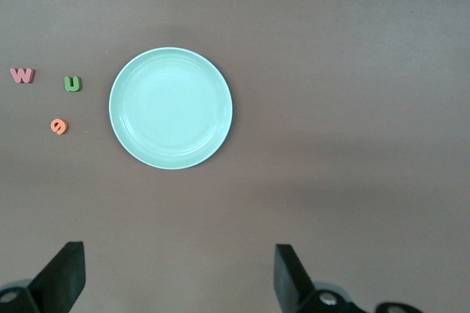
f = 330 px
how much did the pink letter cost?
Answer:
can't tell from the photo
Is the green plate at pixel (x=170, y=109) small enough across to fit a 0.1 metres opening? Write 1 for yes and 0 for no.
Answer:
0
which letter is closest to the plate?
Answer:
the green U
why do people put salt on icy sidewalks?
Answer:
Salt lowers the freezing point of water, so the ice melts.
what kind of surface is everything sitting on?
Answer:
A plain, flat grey-brown surface.
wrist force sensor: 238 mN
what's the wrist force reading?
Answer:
238 mN
